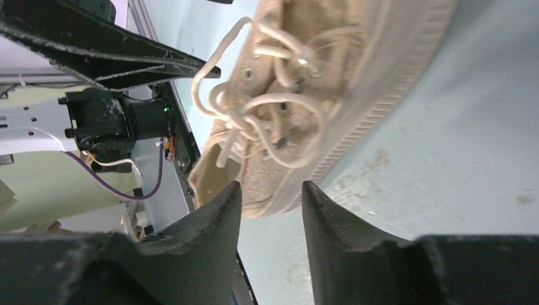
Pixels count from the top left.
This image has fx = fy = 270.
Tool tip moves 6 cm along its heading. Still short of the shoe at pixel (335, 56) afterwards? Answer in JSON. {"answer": false}
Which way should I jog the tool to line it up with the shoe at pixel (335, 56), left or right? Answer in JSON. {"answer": "right"}
